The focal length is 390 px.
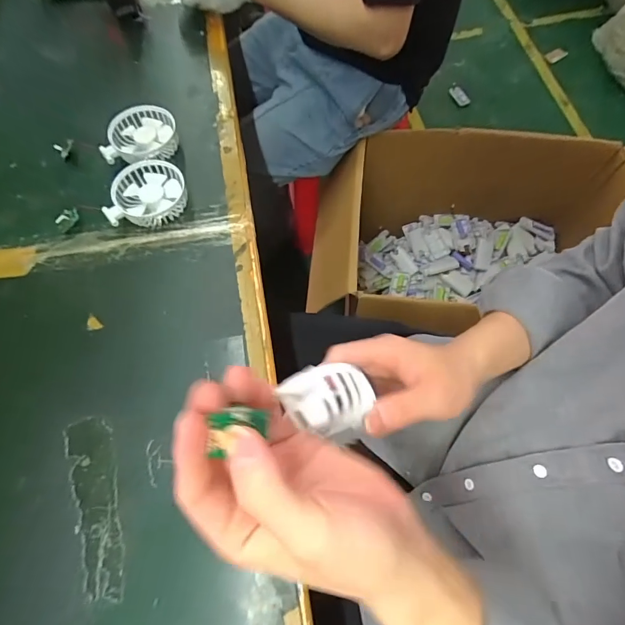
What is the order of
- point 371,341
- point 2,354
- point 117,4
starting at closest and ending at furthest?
point 371,341, point 2,354, point 117,4

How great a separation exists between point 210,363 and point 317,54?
66.5 cm

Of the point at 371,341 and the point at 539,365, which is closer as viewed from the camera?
the point at 371,341

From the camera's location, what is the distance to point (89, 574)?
1.144ft

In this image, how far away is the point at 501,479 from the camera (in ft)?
1.26

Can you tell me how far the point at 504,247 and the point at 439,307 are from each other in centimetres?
45.4

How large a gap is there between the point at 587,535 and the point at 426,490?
6.30 inches

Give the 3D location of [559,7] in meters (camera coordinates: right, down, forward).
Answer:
(1.194, -1.475, 1.864)

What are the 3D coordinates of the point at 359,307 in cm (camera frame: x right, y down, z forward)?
(8.3, -0.8, 67.8)

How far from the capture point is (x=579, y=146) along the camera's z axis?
0.81m

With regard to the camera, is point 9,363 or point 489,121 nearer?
point 9,363

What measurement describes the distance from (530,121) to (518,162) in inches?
36.17

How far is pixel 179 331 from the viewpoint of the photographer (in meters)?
0.44

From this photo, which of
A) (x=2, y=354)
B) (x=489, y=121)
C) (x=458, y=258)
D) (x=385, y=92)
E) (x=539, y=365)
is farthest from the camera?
(x=489, y=121)

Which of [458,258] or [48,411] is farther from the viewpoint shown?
[458,258]

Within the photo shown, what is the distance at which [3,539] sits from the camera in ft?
1.18

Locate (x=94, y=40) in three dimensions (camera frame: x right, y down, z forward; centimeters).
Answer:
(-36.7, -45.8, 65.0)

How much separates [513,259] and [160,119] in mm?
865

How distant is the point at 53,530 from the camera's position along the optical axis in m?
0.36

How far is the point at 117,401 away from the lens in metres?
0.41

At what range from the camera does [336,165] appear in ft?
2.81

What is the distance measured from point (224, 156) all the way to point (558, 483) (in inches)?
21.39

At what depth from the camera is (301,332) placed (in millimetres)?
636
